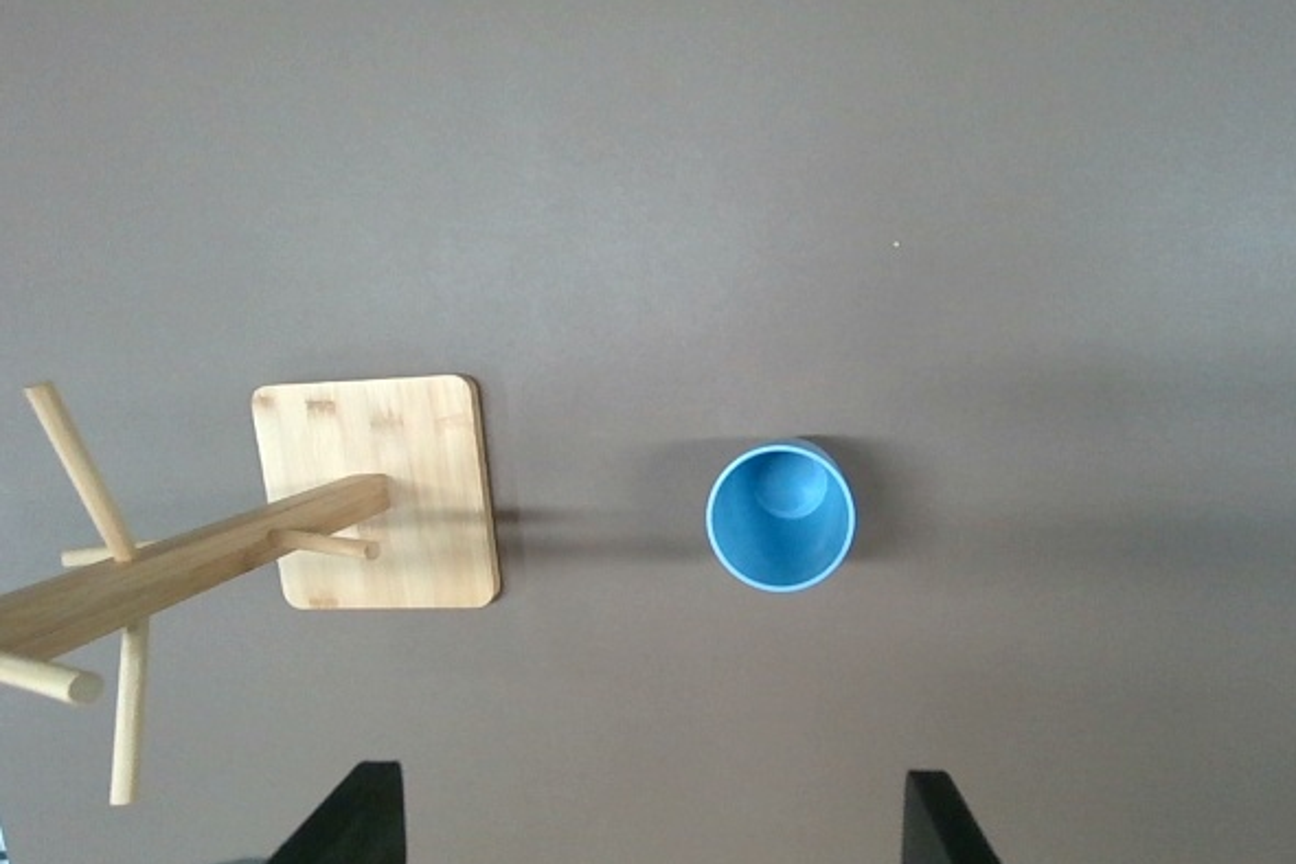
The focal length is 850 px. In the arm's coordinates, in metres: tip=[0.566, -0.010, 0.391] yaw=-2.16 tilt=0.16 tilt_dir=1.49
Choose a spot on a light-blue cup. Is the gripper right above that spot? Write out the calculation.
Light-blue cup: at (781, 514)
Where the gripper would land: (780, 489)
Offset right in the image ≈ 0.001 m
Offset up in the image ≈ -0.015 m
Image right, in the arm's axes = (cos(yaw), sin(yaw)) = (cos(-2.16), sin(-2.16)) = (-0.556, -0.831)
Image up, in the arm's axes = (-sin(yaw), cos(yaw)) = (0.831, -0.556)
Move = offset right * image right + offset up * image up = 0.001 * (-0.556, -0.831) + (-0.015) * (0.831, -0.556) = (-0.013, 0.008) m
New position = tip + move = (0.566, -0.010) + (-0.013, 0.008) = (0.553, -0.002) m
Distance to move = sqrt((-0.013)^2 + 0.008^2) = 0.015 m
Lined up (within 0.02 m)? 0.015 < 0.02, so yes
